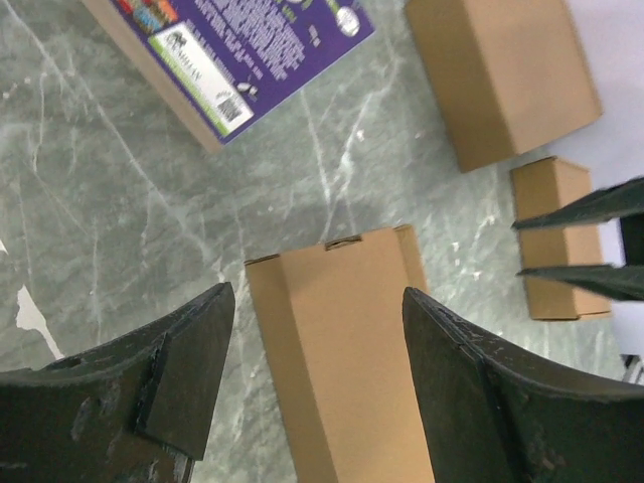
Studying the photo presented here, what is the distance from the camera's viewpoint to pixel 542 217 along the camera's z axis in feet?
0.794

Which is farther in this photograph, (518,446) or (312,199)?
(312,199)

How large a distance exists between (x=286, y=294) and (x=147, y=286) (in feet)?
0.260

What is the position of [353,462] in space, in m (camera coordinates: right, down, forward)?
(0.018, 0.123, 0.220)

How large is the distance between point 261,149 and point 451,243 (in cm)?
21.2

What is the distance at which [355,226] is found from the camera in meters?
0.318

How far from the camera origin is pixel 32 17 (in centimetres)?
20.9

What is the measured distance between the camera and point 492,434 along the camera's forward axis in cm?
6.8

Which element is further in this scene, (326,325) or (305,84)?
(305,84)

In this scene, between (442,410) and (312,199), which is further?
(312,199)

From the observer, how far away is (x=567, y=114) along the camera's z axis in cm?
45.2

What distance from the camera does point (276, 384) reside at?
253mm

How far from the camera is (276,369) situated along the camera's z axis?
0.248m

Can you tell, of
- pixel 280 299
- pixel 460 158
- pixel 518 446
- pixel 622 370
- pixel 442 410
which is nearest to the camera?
pixel 518 446

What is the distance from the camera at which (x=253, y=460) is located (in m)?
0.240

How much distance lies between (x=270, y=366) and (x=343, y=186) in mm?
150

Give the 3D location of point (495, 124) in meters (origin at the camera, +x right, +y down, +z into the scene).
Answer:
(0.166, -0.114, 0.373)

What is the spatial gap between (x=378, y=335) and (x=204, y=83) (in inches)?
7.42

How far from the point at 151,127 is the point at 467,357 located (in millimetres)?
226

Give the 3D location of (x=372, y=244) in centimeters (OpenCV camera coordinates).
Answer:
(3.3, 0.0, 25.4)

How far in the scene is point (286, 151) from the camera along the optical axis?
0.291 m

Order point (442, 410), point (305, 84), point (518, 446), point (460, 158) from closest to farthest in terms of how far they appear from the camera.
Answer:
point (518, 446) < point (442, 410) < point (305, 84) < point (460, 158)

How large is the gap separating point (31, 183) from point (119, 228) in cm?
4.6
